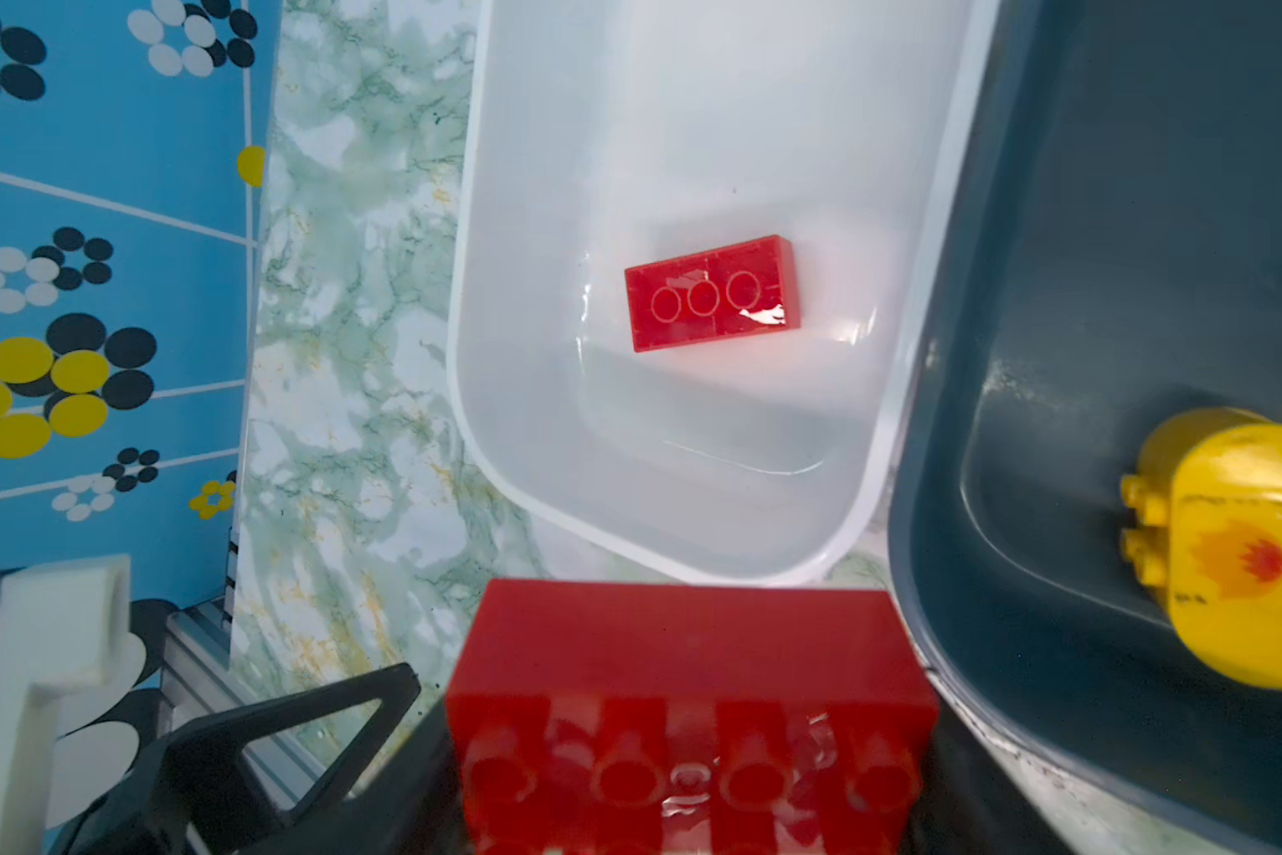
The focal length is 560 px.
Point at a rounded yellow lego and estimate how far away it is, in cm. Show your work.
Pixel: (1254, 543)
Endpoints: (1242, 681), (1253, 414)
Apparent size = √((1253 - 1242)² + (681 - 414)²) = 267 px
Actual size ≈ 6.6 cm
Distance = focal length · actual size / apparent size = 560 · 6.6 / 267 = 13.8 cm
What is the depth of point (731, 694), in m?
0.071
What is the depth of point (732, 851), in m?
0.074
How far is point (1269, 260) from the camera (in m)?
0.160
